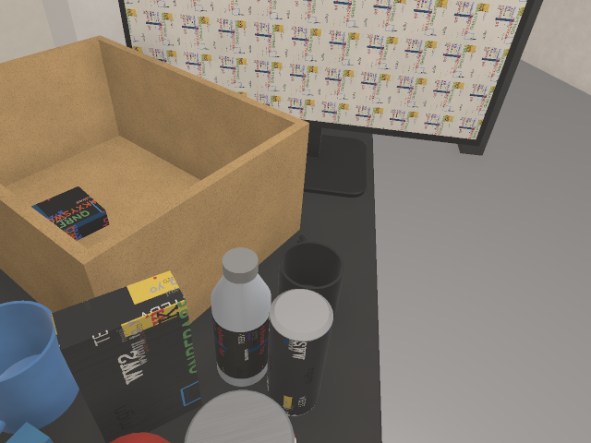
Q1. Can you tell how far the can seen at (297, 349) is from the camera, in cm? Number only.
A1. 36.3

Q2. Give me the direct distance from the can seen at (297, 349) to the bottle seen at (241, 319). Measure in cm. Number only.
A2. 5.8

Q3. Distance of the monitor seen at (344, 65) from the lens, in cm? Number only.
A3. 65.6

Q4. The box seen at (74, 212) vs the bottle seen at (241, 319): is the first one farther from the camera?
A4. Yes.

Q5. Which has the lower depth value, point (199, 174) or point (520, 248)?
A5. point (199, 174)

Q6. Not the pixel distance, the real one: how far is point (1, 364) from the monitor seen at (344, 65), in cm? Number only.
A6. 55.5

